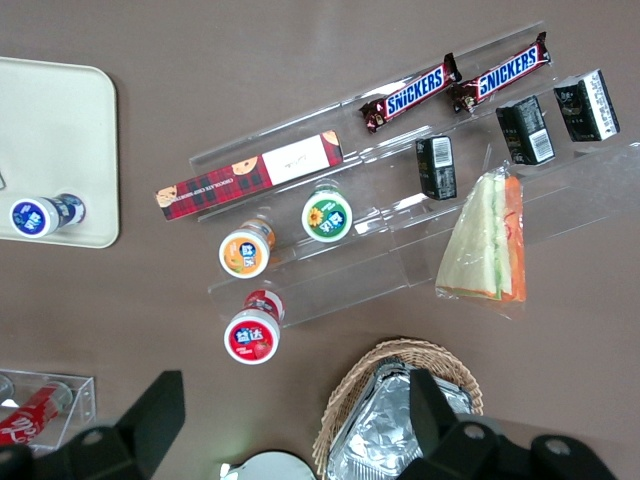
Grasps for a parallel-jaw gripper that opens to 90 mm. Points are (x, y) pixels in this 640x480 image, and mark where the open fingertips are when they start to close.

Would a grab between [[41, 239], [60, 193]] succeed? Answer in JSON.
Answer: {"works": true}

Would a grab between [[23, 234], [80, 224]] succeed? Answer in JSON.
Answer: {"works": true}

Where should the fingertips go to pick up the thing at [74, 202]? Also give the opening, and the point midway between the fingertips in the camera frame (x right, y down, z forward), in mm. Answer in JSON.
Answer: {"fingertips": [[36, 188], [56, 239]], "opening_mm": 75, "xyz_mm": [-393, -37, 541]}

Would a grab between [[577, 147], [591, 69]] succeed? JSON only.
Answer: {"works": true}

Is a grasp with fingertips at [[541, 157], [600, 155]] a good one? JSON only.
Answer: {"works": false, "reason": "slips"}

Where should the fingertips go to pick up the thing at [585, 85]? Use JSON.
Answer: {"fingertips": [[582, 146], [583, 68]]}

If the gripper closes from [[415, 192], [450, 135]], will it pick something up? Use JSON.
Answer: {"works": true}

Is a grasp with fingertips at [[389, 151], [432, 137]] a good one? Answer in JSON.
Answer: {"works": false, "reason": "finger_hits_object"}

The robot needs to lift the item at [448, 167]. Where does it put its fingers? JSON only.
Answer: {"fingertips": [[412, 171], [456, 162]]}

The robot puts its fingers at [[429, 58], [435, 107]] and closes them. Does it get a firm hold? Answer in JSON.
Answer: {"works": true}

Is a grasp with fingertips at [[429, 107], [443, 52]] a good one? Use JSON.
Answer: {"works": true}

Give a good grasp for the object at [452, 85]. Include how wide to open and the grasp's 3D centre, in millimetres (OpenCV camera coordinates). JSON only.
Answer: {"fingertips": [[434, 109], [449, 48]], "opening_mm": 79, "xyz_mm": [161, -220, 524]}

